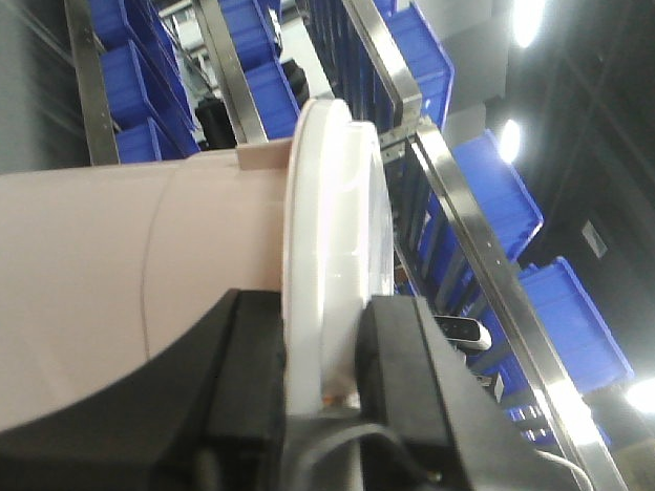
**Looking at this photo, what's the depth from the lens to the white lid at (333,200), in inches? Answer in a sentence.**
The z-distance from the camera to the white lid at (333,200) is 4.6 in.

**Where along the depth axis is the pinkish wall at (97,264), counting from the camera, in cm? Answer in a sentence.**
Measured from the camera, the pinkish wall at (97,264) is 15.4 cm away.

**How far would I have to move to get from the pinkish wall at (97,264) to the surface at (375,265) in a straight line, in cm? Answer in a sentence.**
The segment joining the pinkish wall at (97,264) and the surface at (375,265) has a length of 8.2 cm.

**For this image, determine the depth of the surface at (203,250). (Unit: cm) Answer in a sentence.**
The range from the camera to the surface at (203,250) is 14.7 cm.

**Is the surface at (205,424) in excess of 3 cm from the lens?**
yes

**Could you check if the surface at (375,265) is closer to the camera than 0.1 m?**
no

